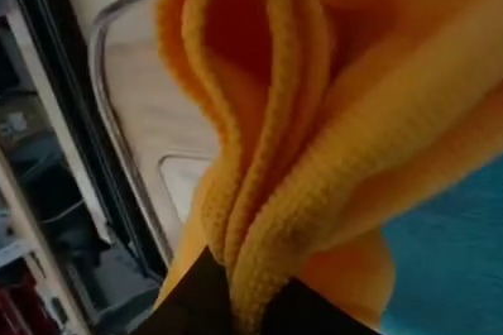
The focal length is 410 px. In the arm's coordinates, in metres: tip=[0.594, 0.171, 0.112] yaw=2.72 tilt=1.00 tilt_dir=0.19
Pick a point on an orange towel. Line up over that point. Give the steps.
Orange towel: at (239, 280)
Spot straight below the gripper: (432, 125)
Offset right in the image ≈ 0.011 m (measured in the arm's xy plane; from this camera angle, the point appears left of the landing spot)
Offset up in the image ≈ 0.021 m (measured in the arm's xy plane; from this camera angle, the point appears below the landing spot)
Image right, in the arm's axes = (cos(yaw), sin(yaw)) = (cos(2.72), sin(2.72)) = (-0.912, 0.409)
Image up, in the arm's axes = (-sin(yaw), cos(yaw)) = (-0.409, -0.912)
Move = offset right × image right + offset up × image up = 0.011 × (-0.912, 0.409) + 0.021 × (-0.409, -0.912) = (-0.019, -0.015) m
Target = tip + move = (0.594, 0.171) + (-0.019, -0.015) = (0.575, 0.156) m
Length of the move = √((-0.019)² + (-0.015)²) = 0.024 m
Lined up before moving (within 0.02 m)? 0.024 ≥ 0.02, so no
